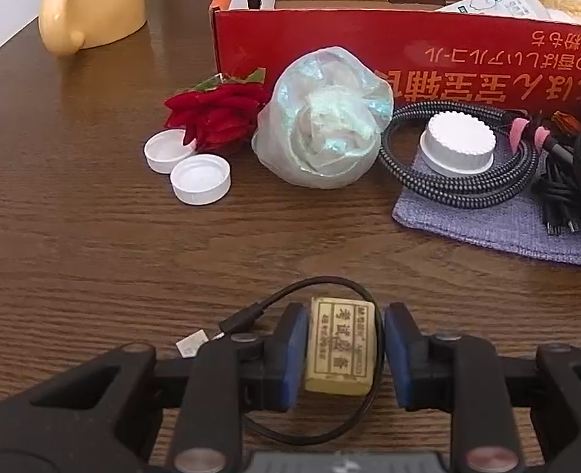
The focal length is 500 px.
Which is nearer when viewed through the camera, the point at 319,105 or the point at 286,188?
the point at 319,105

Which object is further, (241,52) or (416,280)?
(241,52)

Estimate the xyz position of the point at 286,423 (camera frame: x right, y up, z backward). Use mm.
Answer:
(-2, -64, -163)

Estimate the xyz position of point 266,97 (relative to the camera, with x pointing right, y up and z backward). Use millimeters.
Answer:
(-13, 69, -242)

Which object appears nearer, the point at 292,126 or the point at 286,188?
the point at 292,126

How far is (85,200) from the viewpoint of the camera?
0.250 meters

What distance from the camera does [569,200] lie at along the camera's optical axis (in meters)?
0.207

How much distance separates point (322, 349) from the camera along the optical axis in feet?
0.474

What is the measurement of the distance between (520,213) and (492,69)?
93 mm

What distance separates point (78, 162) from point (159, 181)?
2.40 inches

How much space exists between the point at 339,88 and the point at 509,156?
112 millimetres

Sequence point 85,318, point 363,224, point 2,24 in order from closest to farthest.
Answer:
point 85,318
point 363,224
point 2,24

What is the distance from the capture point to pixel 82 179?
263 mm

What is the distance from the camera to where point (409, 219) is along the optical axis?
0.220 m

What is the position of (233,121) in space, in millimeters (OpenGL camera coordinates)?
(-29, 57, -245)

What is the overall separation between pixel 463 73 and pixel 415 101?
0.033 meters

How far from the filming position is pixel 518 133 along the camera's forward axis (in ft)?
0.789

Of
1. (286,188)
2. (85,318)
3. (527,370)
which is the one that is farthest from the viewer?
(286,188)

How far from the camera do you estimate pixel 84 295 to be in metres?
0.205

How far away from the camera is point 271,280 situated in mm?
208

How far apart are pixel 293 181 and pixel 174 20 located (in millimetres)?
286

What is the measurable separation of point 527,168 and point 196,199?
16.4 cm

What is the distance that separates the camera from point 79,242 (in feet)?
0.745
